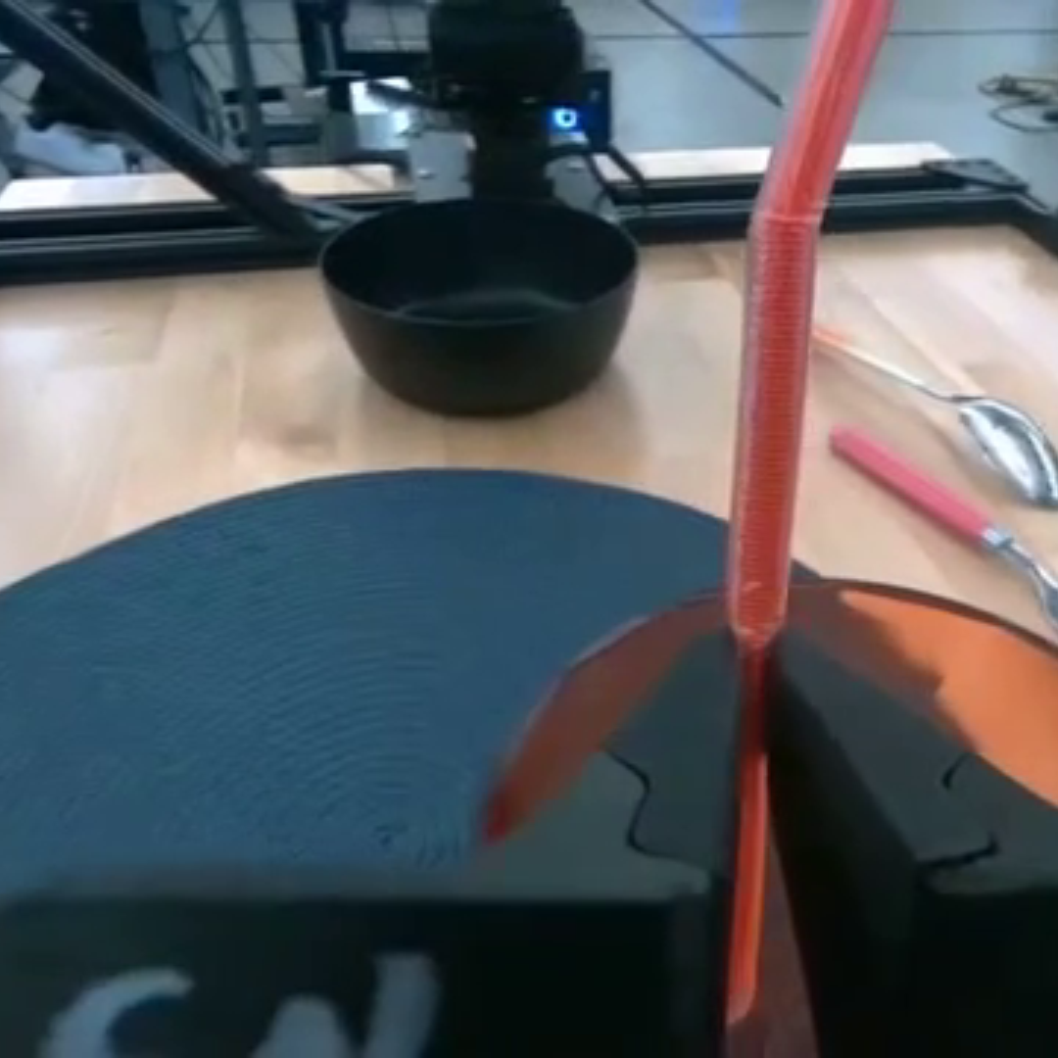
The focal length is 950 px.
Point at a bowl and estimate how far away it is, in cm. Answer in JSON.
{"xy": [477, 283], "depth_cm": 58.8}
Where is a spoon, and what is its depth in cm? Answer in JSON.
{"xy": [1018, 454], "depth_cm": 46.2}
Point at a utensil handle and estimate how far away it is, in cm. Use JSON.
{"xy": [856, 445], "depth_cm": 47.4}
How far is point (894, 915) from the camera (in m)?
0.065
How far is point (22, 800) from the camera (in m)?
0.289
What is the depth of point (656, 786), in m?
0.068
